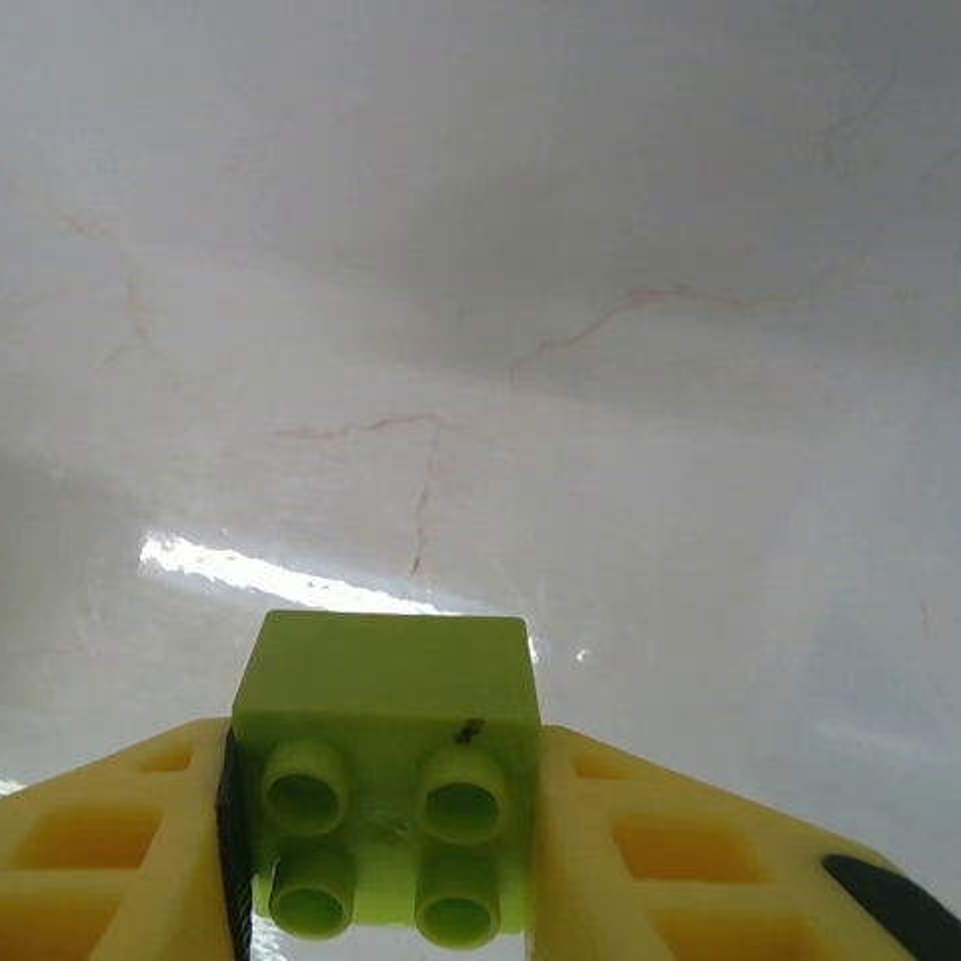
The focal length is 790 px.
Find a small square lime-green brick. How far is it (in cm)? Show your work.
Pixel: (387, 731)
Opposite edges: (379, 923), (390, 615)
Apparent span = sqrt((390 - 379)^2 + (923 - 615)^2) = 308 px
True span ≈ 3.5 cm
Distance = focal length * true span / apparent span = 790 * 3.5 / 308 = 9.0 cm
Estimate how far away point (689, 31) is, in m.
0.144
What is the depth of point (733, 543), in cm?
17.2
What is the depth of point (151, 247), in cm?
17.0
